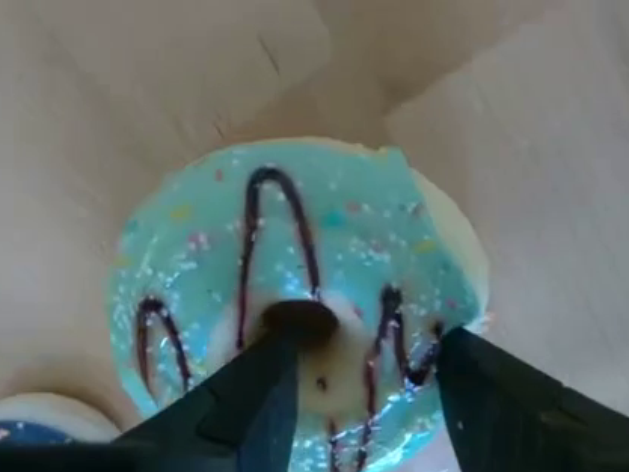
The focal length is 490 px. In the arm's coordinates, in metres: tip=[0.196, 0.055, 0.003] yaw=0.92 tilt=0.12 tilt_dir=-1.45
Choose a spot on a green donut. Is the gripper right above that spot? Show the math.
Green donut: at (299, 303)
Going straight down, the gripper lands at: (378, 354)
Offset right in the picture ~ -0.016 m
Offset up in the picture ~ 0.017 m
Picture right, in the arm's axes = (cos(yaw), sin(yaw)) = (cos(0.92), sin(0.92)) = (0.606, 0.796)
Picture up, in the arm's axes = (-sin(yaw), cos(yaw)) = (-0.796, 0.606)
Move = offset right * picture right + offset up * picture up = -0.016 * (0.606, 0.796) + 0.017 * (-0.796, 0.606) = (-0.023, -0.002) m
Target = tip + move = (0.196, 0.055) + (-0.023, -0.002) = (0.173, 0.053) m
Distance to move = sqrt((-0.023)**2 + (-0.002)**2) = 0.023 m
Lined up (within 0.02 m)? 0.023 >= 0.02, so no
